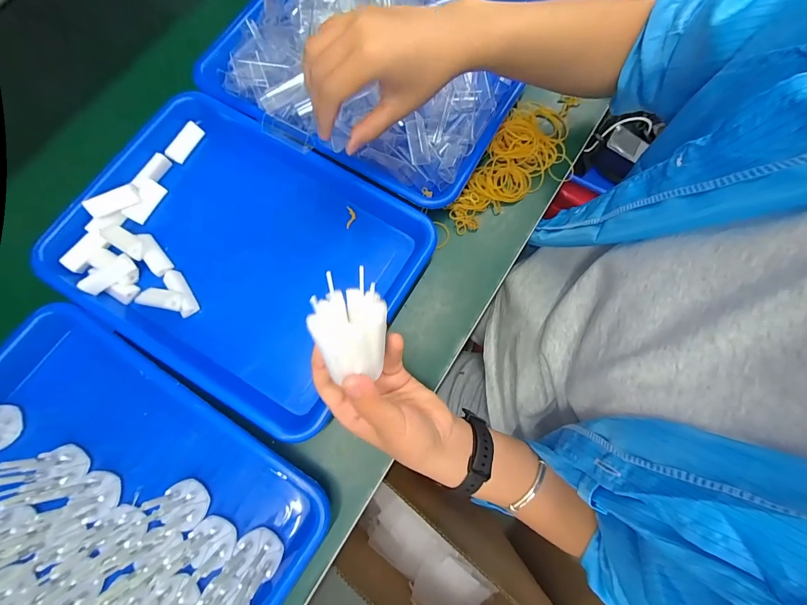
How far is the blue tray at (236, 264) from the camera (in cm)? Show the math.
Opposite edges: (43, 233), (329, 420)
True size ≈ 34.6 cm
Size in the image = √((329 − 43)² + (420 − 233)²) = 342 px
Focal length ≈ 350 px
Depth = focal length × true size ÷ size in the image = 350 × 34.6 ÷ 342 = 35.4 cm
